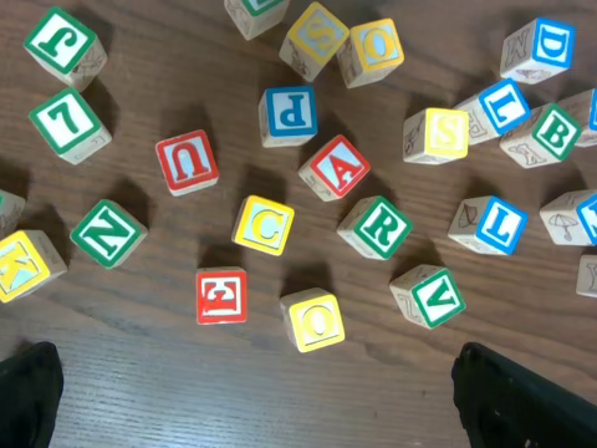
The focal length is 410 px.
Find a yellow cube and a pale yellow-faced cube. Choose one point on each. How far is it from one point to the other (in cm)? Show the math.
Yellow cube: at (264, 223), depth ≈ 24.0 cm
Pale yellow-faced cube: at (434, 128), depth ≈ 25.7 cm
Gap across the image ≈ 12.5 cm
Depth gap = 25.7 - 24.0 = 1.7 cm
Distance = sqrt(gap across the image^2 + depth gap^2) = sqrt(12.5^2 + 1.7^2) = 12.6 cm
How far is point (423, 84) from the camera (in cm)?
28.9
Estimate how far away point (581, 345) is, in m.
0.302
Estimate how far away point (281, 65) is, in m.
0.275
